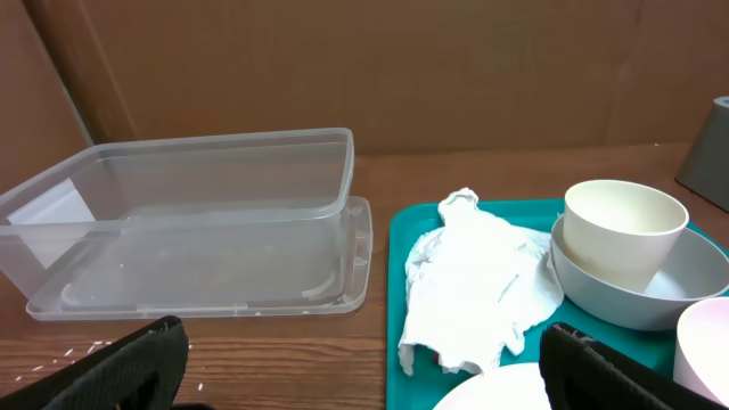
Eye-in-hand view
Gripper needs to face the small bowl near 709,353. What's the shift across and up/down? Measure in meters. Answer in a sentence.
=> That's 0.219 metres to the right and 0.114 metres down.
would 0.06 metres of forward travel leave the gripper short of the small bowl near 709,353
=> Yes
